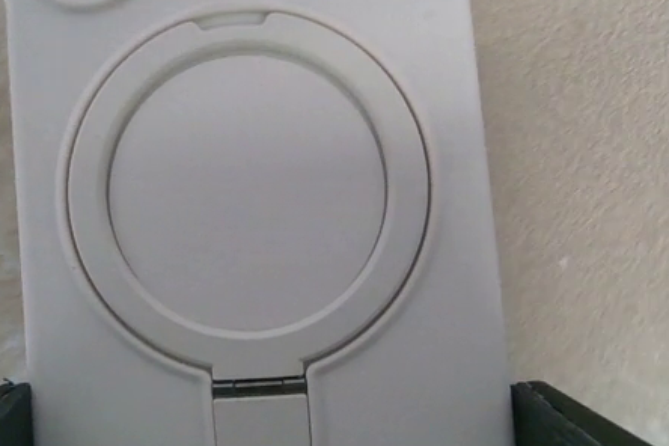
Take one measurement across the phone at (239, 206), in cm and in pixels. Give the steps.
Actual span ≈ 7.4 cm
Edges: (20, 221), (489, 191)
Span in pixels = √((489 − 20)² + (221 − 191)²) = 470 px
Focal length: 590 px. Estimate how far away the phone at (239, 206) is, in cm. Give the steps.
Depth = focal length × actual span / span in pixels = 590 × 7.4 / 470 = 9.3 cm
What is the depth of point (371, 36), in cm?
9.1
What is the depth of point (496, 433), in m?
0.087
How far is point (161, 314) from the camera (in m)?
0.091
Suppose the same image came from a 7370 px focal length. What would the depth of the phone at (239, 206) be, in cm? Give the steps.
Depth = focal length × actual span / span in pixels = 7370 × 7.4 / 470 = 116.0 cm
